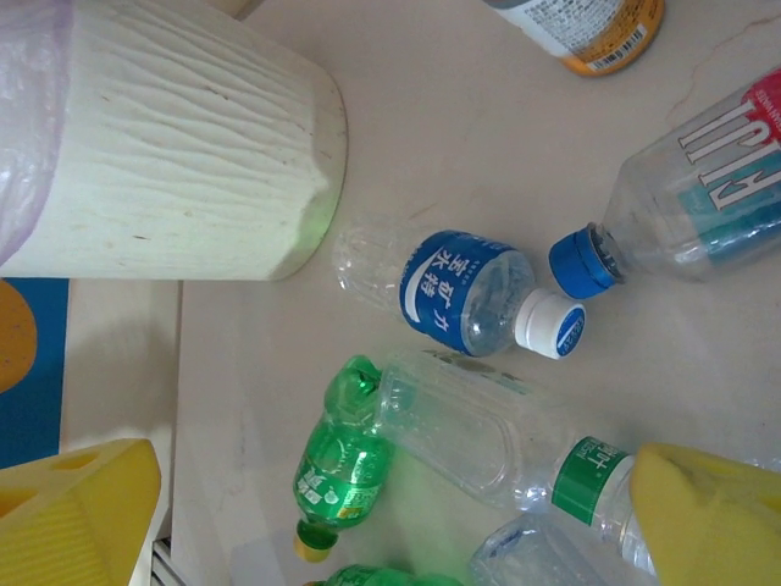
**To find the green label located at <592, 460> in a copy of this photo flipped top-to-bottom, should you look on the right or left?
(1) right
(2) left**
(1) right

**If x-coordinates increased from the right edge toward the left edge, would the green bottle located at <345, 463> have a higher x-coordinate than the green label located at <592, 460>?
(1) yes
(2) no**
(1) yes

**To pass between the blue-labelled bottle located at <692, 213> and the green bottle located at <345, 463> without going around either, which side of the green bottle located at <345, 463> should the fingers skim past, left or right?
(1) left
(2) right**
(2) right

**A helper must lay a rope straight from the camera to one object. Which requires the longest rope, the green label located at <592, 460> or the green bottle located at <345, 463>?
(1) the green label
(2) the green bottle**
(2) the green bottle

